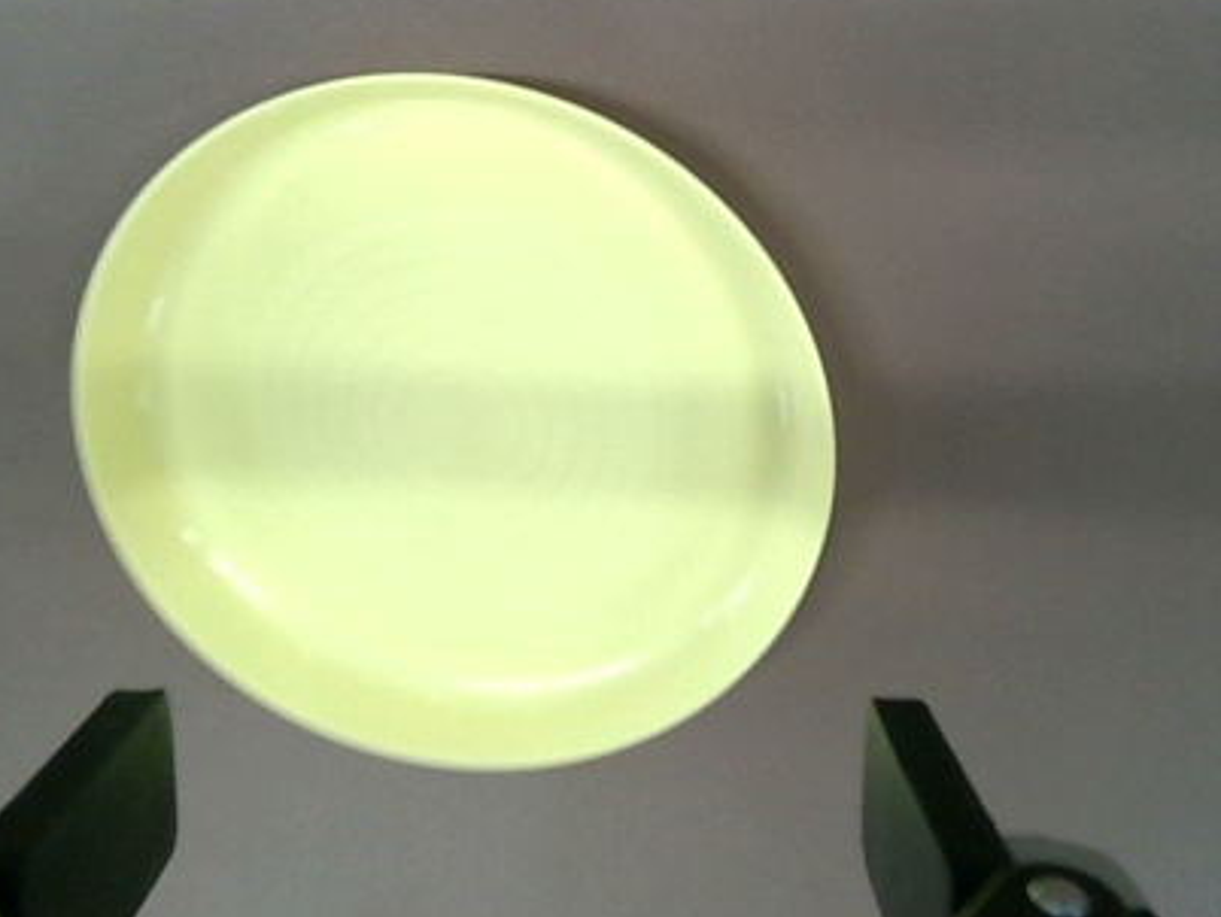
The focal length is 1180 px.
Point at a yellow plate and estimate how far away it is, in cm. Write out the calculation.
Position in the image: (457, 447)
Edges: (77, 422), (830, 422)
Span in the image = 830 − 77 = 753 px
Physical span ≈ 18.5 cm
Depth = focal length × physical span ÷ span in the image = 1180 × 18.5 ÷ 753 = 29.0 cm
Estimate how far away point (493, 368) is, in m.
0.290
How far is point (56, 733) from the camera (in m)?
0.352
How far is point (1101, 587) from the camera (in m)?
0.296
